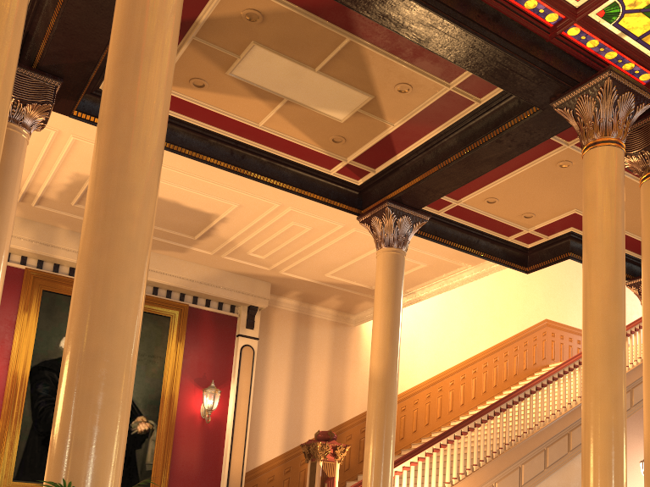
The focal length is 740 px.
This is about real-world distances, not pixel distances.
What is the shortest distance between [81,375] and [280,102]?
15.8ft

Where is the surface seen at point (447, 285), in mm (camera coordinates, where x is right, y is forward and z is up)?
(2051, 12406, -697)

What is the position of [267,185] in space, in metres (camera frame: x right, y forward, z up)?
(-0.74, 9.85, 0.70)

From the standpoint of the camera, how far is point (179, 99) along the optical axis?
316 inches

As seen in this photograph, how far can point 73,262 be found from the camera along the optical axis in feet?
38.2

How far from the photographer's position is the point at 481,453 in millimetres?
10522

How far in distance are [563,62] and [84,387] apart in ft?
16.4

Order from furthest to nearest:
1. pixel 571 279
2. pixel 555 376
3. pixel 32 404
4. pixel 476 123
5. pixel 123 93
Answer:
pixel 571 279, pixel 555 376, pixel 32 404, pixel 476 123, pixel 123 93

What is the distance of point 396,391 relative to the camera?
27.6 ft

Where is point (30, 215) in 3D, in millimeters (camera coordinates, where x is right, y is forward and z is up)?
(-4246, 11335, 346)

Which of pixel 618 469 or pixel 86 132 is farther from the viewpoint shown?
pixel 86 132

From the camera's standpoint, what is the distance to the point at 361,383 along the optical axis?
14350 millimetres

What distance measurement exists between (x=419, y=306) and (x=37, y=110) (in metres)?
9.94

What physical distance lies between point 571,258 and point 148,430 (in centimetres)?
698

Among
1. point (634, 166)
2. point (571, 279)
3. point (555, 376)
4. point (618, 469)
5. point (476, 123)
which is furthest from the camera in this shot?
point (571, 279)

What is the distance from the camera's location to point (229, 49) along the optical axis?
23.7 feet

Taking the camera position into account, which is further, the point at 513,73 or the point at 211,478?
the point at 211,478

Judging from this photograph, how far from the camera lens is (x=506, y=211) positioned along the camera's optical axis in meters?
9.69

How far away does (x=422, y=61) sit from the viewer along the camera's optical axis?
7.09 m

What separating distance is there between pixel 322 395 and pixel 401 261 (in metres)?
5.58

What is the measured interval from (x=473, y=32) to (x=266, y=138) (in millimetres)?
3006

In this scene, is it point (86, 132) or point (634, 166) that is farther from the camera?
point (86, 132)

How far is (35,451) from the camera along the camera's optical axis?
35.4 feet
